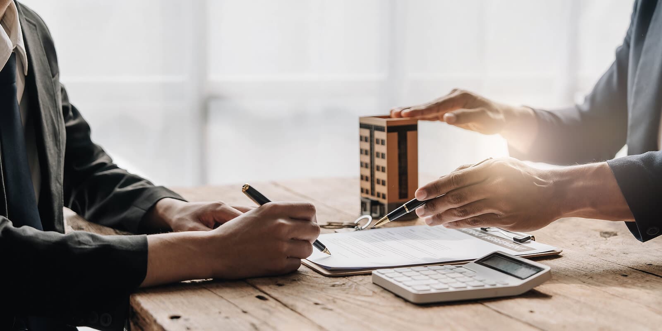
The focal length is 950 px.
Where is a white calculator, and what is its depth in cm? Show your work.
Position in the image: (465, 279)
Endpoints: (375, 283), (551, 273)
Apparent span = sqrt((551 - 375)^2 + (283 - 273)^2) = 176 px
Actual span: about 16.3 cm
Distance = focal length * actual span / apparent span = 950 * 16.3 / 176 = 88.0 cm
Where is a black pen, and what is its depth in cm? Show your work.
Position in the image: (408, 207)
Endpoints: (370, 228), (490, 157)
Apparent span = sqrt((490 - 370)^2 + (228 - 157)^2) = 139 px
Actual span: about 14.9 cm
Distance = focal length * actual span / apparent span = 950 * 14.9 / 139 = 101.8 cm
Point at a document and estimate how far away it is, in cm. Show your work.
Position in the image: (413, 247)
Endpoints: (308, 259), (552, 247)
Apparent span = sqrt((552 - 308)^2 + (259 - 247)^2) = 244 px
Actual span: about 26.2 cm
Distance = focal length * actual span / apparent span = 950 * 26.2 / 244 = 102.0 cm
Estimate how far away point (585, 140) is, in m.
1.465
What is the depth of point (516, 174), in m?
0.992
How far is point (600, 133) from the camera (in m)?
1.470
